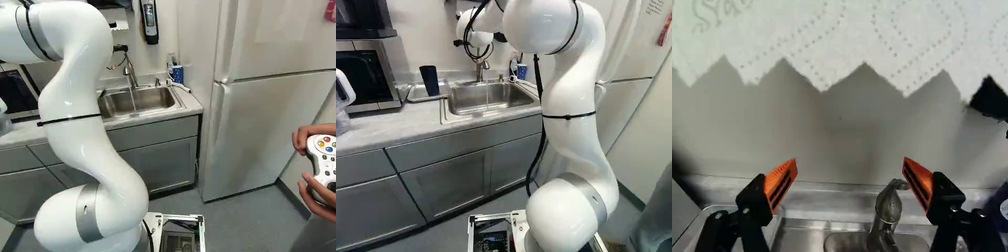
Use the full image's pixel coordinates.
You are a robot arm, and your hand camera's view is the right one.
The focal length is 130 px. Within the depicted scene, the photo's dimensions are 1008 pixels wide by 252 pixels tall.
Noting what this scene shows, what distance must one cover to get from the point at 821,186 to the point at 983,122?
412 mm

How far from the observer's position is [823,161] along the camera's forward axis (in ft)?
1.12

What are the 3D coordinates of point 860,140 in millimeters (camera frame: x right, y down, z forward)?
(48, 34, 302)

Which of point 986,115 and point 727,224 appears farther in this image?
point 986,115

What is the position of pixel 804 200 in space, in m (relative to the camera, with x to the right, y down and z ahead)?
(-0.099, 0.209, 0.376)

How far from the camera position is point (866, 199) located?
1.187 feet

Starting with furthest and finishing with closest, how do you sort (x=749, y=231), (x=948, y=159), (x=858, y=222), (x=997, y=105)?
(x=858, y=222)
(x=948, y=159)
(x=997, y=105)
(x=749, y=231)

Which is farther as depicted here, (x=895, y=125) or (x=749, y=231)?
(x=895, y=125)

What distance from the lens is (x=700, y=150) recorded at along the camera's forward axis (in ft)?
1.16

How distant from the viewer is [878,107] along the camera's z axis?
0.858 ft

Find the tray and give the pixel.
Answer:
(714, 208)

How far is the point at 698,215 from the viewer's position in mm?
362

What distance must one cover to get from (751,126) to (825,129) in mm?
163

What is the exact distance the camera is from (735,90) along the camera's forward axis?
0.27 m

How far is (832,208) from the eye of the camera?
385 mm

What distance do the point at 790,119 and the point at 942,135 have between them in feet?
1.10

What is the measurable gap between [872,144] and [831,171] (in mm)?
134

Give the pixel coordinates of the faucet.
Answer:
[889, 206]

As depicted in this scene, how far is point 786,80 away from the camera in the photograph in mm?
252
